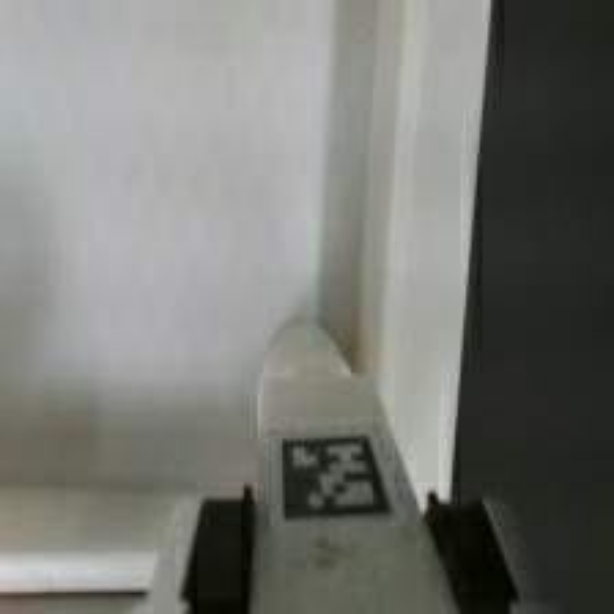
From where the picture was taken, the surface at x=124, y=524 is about 4.8 inches away.
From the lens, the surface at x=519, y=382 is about 6.5 inches away.
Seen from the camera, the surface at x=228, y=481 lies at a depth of 5.6 inches.
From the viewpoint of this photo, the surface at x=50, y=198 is 5.0 inches away.
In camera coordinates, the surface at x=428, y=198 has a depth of 4.9 inches.
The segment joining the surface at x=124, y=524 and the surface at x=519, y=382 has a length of 5.5 inches.
